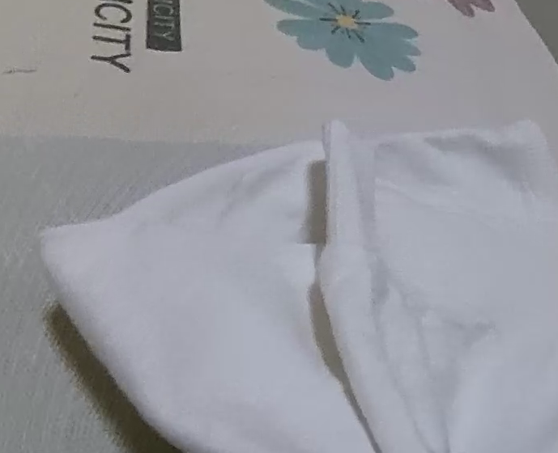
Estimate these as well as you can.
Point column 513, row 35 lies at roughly 31 cm from the camera.
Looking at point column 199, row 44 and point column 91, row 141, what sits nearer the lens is point column 91, row 141.
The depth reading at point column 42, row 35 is 19 cm.
